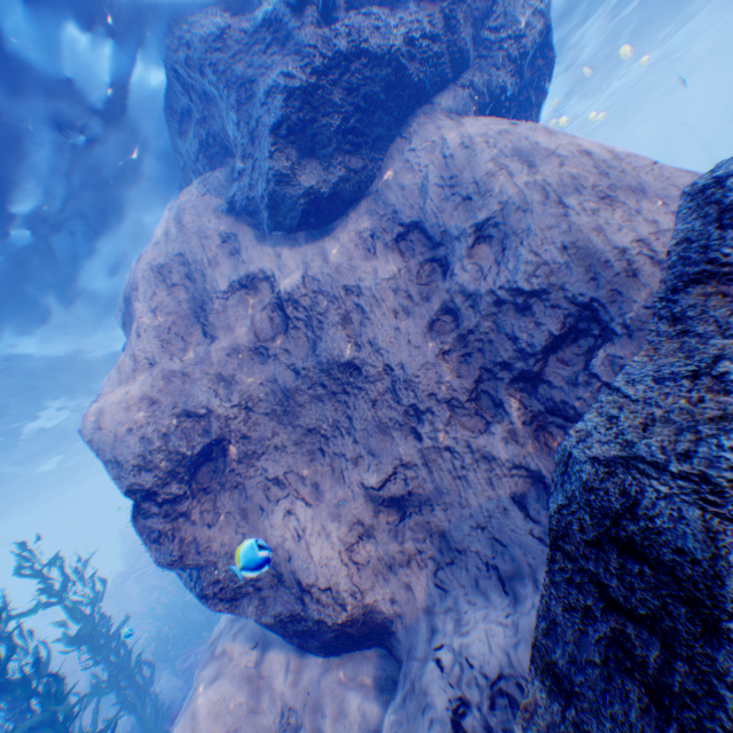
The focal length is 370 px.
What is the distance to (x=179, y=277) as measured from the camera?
684 cm

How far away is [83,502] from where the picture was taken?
68.2 meters

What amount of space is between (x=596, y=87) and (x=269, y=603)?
34.2 meters

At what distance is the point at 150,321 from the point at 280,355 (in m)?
2.48

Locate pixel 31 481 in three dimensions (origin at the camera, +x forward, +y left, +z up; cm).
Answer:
(3108, 2841, -976)

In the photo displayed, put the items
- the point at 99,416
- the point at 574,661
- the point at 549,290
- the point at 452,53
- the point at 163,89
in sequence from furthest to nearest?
the point at 163,89 > the point at 452,53 > the point at 99,416 > the point at 549,290 > the point at 574,661

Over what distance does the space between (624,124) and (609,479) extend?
198ft

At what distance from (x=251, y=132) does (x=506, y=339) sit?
18.4ft

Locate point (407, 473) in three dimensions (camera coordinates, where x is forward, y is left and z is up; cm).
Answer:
(509, -57, -149)

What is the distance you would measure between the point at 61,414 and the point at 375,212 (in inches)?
929

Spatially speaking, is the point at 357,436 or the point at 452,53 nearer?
the point at 357,436

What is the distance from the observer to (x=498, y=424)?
4781 millimetres

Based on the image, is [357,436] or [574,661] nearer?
[574,661]

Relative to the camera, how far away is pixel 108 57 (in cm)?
655

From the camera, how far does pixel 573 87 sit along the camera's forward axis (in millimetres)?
22156

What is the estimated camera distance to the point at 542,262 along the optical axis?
14.5 ft

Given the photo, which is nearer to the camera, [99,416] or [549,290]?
[549,290]

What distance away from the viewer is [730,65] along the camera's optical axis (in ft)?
172

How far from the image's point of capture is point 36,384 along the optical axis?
15969mm

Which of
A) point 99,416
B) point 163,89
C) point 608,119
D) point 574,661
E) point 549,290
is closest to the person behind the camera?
point 574,661

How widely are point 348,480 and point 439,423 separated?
155 centimetres

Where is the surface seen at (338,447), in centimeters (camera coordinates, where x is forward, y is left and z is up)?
(554, 42, -122)

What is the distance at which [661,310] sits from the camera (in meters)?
2.28
